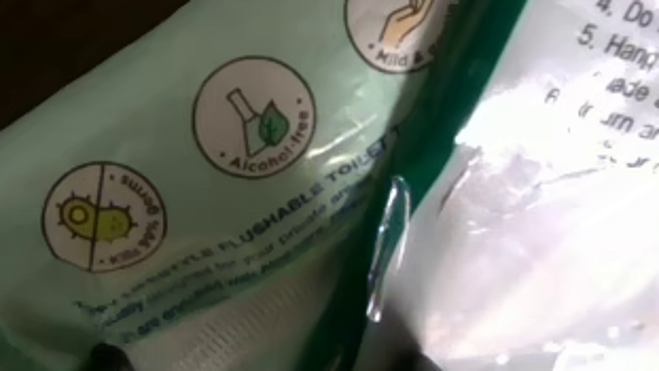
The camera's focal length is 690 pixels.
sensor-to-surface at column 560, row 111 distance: 7.8 cm
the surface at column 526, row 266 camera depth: 8.9 cm
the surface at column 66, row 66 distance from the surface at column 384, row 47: 4.0 cm
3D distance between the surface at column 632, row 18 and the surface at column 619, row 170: 1.9 cm
